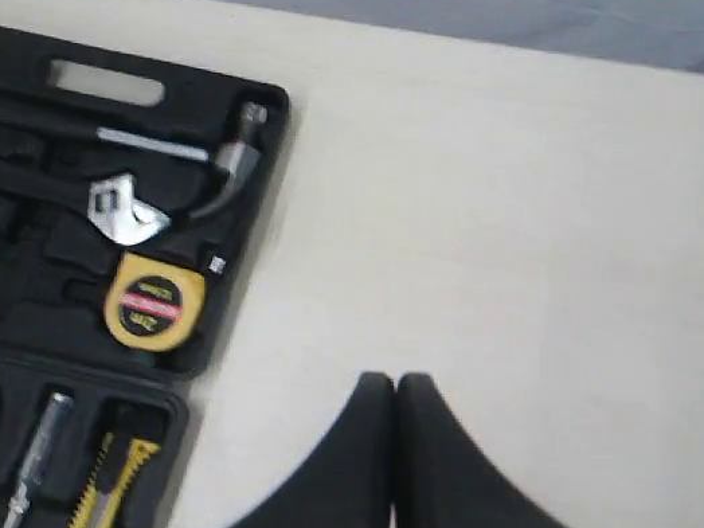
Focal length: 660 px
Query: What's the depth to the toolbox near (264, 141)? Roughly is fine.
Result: approximately 0.46 m
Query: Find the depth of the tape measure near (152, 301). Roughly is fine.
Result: approximately 0.42 m
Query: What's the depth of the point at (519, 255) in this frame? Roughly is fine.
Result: approximately 0.46 m
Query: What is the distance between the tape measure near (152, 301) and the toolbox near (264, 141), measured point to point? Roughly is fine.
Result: approximately 0.13 m
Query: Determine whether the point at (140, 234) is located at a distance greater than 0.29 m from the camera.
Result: yes
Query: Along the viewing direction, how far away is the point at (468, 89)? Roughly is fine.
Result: approximately 0.50 m
